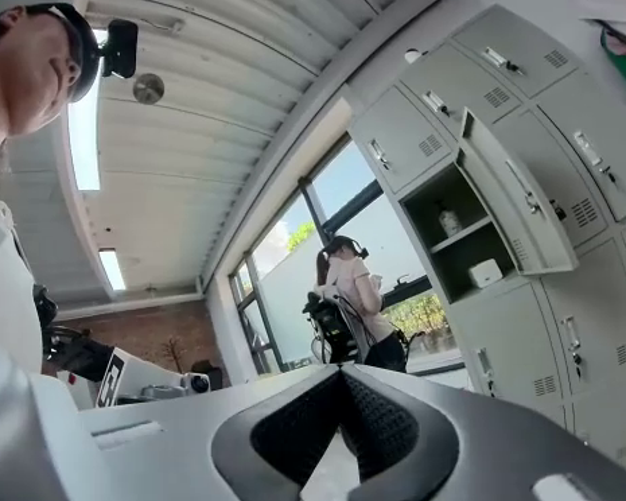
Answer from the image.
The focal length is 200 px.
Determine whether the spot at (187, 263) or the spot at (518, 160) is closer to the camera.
spot at (518, 160)
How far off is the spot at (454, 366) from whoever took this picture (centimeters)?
109
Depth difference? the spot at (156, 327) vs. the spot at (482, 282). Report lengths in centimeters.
287
